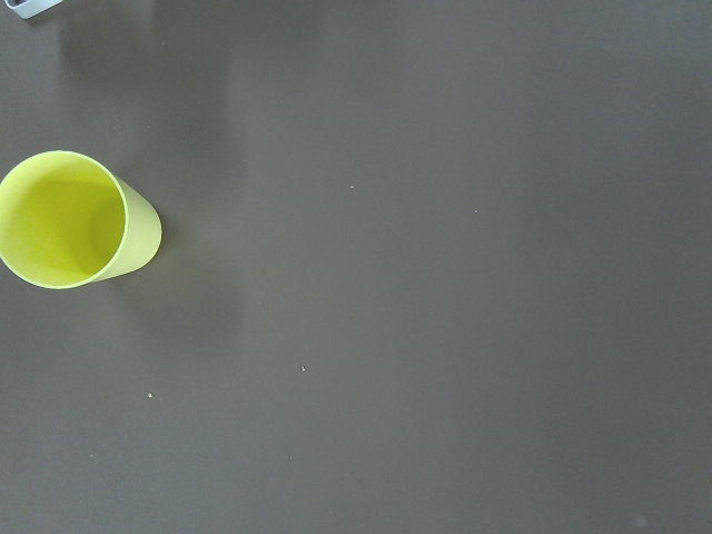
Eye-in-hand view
- What's the straight distance from the surface at (234, 504) over to the yellow cup located at (73, 218)? Report lengths in millimeters. No need to be exact. Just the number.
= 222
- Quick check: how far is the surface at (464, 297) from the surface at (217, 297)? Report lengths in millimeters. No need to be exact. Just the number.
= 173
- Distance of the surface at (175, 458) relative to the surface at (465, 152)? Report lengths in millimeters. No need to be exact. Just the number.
= 295
- What depth does the camera see the yellow cup located at (73, 218) at? Report lengths in millimeters. No need to be exact. Just the number.
= 339
- So how far away from us is the surface at (234, 504) in this picture? Report lengths in millimeters. No need to be exact. Just the number.
= 359
- Estimate the distance between the camera and the surface at (55, 135). Report lengths in millimeters. No need to be exact. Just the number.
= 361
